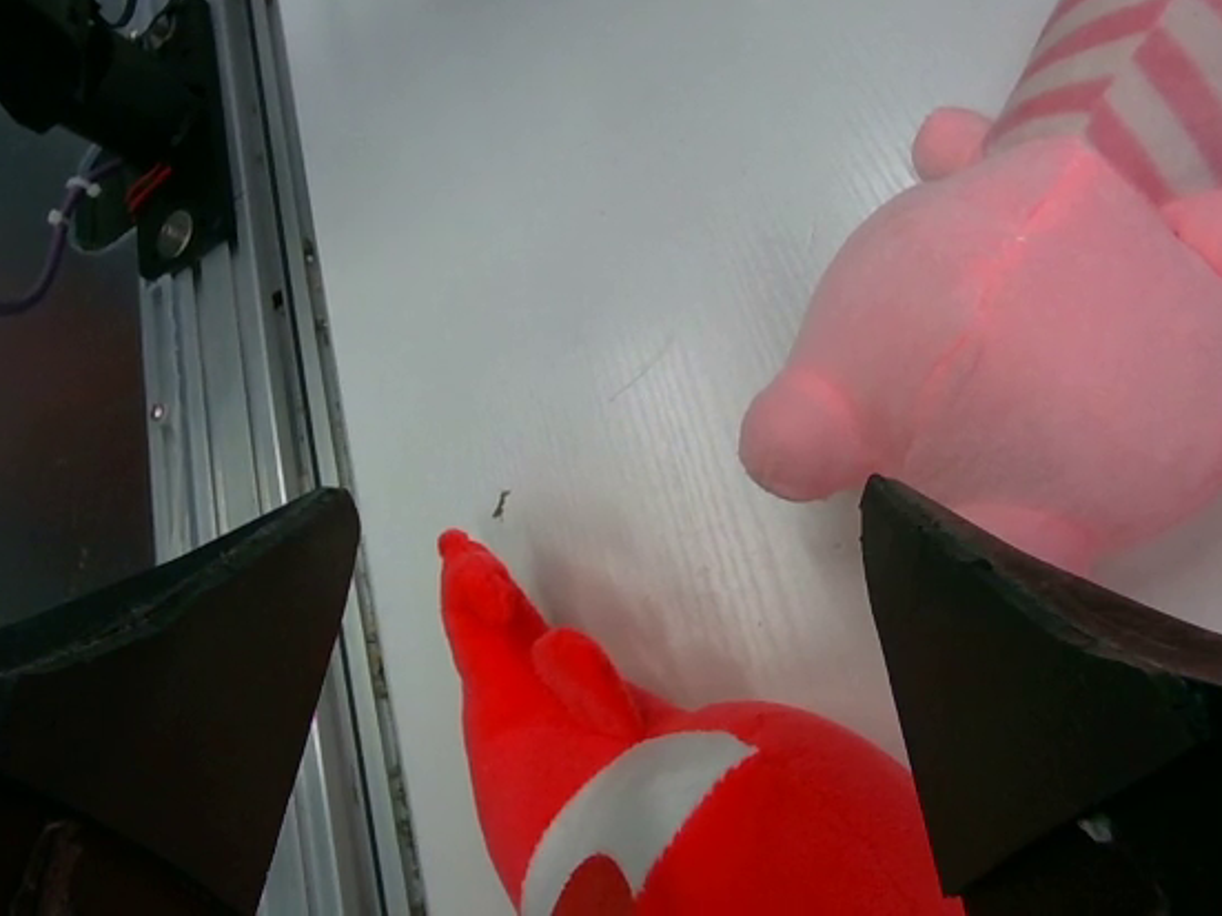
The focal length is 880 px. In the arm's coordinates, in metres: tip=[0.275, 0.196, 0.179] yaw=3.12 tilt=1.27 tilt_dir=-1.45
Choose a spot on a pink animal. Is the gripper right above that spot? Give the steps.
Pink animal: at (1027, 349)
Spot straight below the gripper: (832, 607)
Error right in the picture ~ 0.070 m
Error up in the picture ~ 0.047 m
Picture right, in the arm's axes = (cos(yaw), sin(yaw)) = (cos(3.12), sin(3.12)) = (-1.000, 0.022)
Picture up, in the arm's axes = (-sin(yaw), cos(yaw)) = (-0.022, -1.000)
Move = error right * picture right + error up * picture up = 0.070 * (-1.000, 0.022) + 0.047 * (-0.022, -1.000) = (-0.071, -0.045) m
New position = tip + move = (0.275, 0.196) + (-0.071, -0.045) = (0.204, 0.151) m
Distance to move = sqrt((-0.071)**2 + (-0.045)**2) = 0.084 m
Lined up (within 0.02 m)? 0.084 >= 0.02, so no
